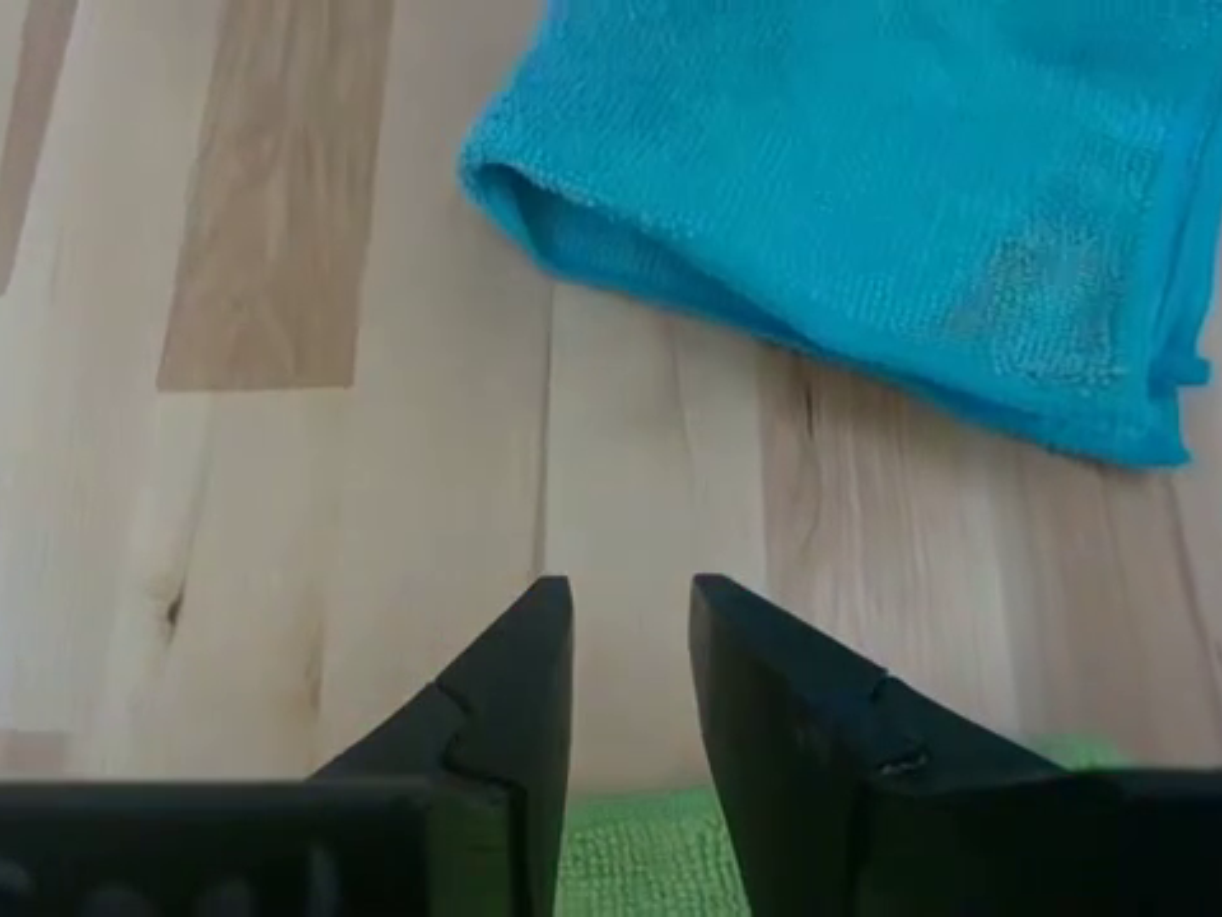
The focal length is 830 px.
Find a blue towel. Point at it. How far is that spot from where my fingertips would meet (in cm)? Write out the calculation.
Where the fingertips would meet: pixel (632, 603), depth: about 10.9 cm
Blue towel: pixel (907, 182), depth: about 17.2 cm
Forward = object depth - fingertip depth = 17.2 - 10.9 = 6.3 cm
Right of the fingertips: about 6.4 cm
Down from the fingertips: about -7.7 cm
Total distance = sqrt(forward^2 + right^2 + down^2) = sqrt(6.3^2 + 6.4^2 + (-7.7)^2) = 11.8 cm
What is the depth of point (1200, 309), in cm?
16.1
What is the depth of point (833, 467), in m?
0.164
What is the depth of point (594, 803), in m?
0.148
